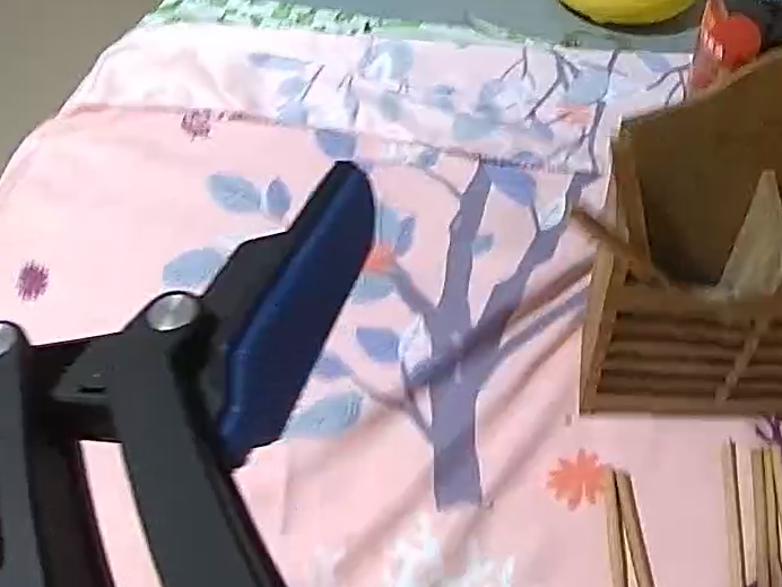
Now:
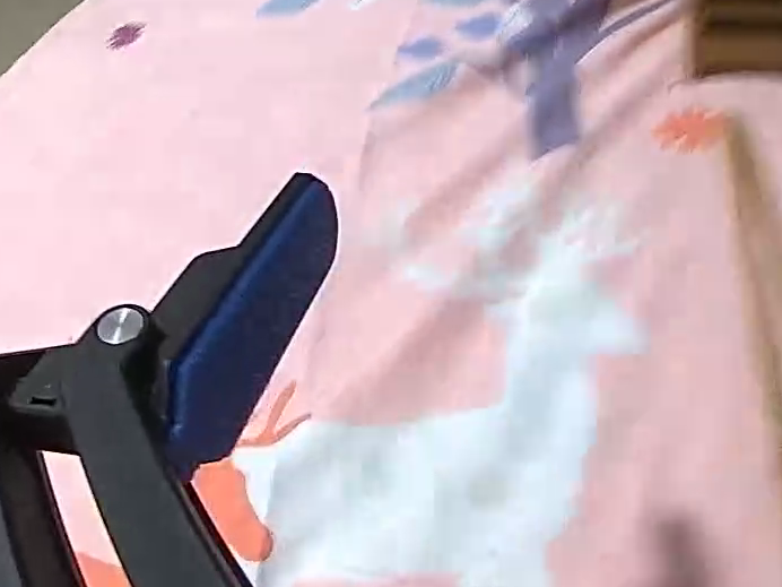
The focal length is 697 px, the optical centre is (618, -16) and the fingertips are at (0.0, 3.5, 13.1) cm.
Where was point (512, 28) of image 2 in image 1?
[414, 354]
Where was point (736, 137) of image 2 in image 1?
[620, 487]
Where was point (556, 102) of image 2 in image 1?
[460, 445]
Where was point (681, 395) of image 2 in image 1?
out of view
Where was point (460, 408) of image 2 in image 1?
out of view
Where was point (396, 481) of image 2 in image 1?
out of view
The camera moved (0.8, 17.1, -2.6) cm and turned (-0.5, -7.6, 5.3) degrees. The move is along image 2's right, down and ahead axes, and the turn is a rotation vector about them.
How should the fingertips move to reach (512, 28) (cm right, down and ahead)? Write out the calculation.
Same point in image 1: (414, 354)
Lens distortion: too large to triangulate
Depth by eye ≈ 35.2 cm
Right of the camera = (x − centre x) × depth / focal length = (512 − 618) × 35.2 / 697 = -5.4 cm
Down from the camera = (y − centre y) × depth / focal length = (28 − (-16)) × 35.2 / 697 = 2.2 cm
From the fingertips = (right, down, depth) − fingertips = (-5.4, 2.2, 35.2) − (0.0, 3.5, 13.1) = (-5.4, -1.3, 22.1) cm
Between the fingers? no
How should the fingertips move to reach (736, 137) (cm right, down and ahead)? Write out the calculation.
Same point in image 1: (620, 487)
Lens distortion: too large to triangulate
Depth by eye ≈ 29.5 cm
Right of the camera ≈ 5.1 cm
Down from the camera ≈ 6.6 cm
From the fingertips = (right, down, depth) − fingertips = (5.1, 6.6, 29.5) − (0.0, 3.5, 13.1) = (5.1, 3.1, 16.4) cm
Between the fingers? no
